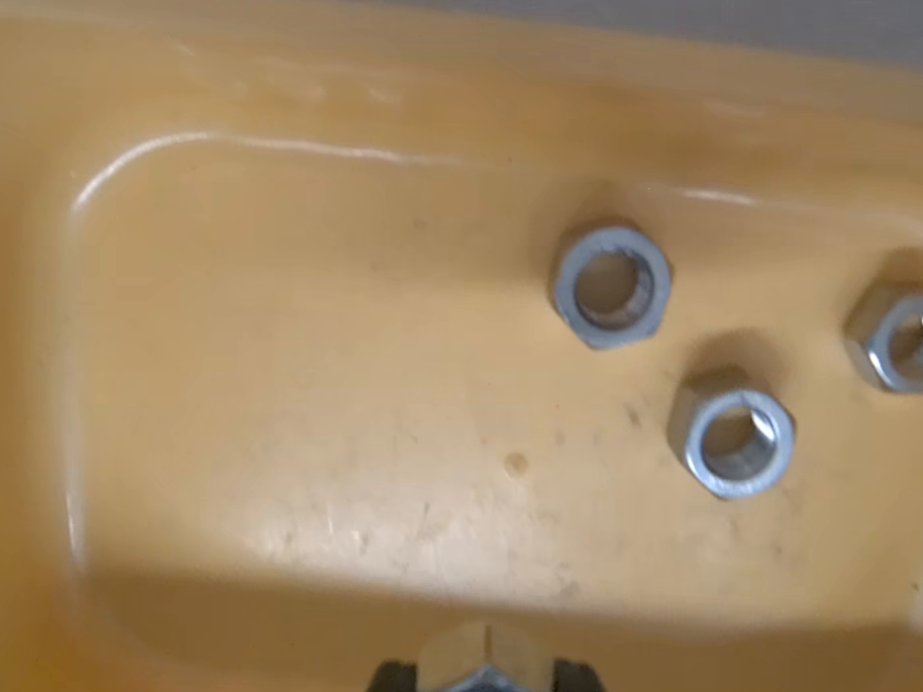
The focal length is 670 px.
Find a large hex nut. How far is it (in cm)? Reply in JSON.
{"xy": [611, 326], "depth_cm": 14.8}
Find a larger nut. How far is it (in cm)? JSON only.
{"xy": [486, 672], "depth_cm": 8.6}
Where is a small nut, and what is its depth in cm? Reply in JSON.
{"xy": [730, 425], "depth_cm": 15.8}
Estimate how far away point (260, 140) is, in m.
0.15
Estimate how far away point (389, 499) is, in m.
0.17
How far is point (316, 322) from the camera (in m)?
0.15
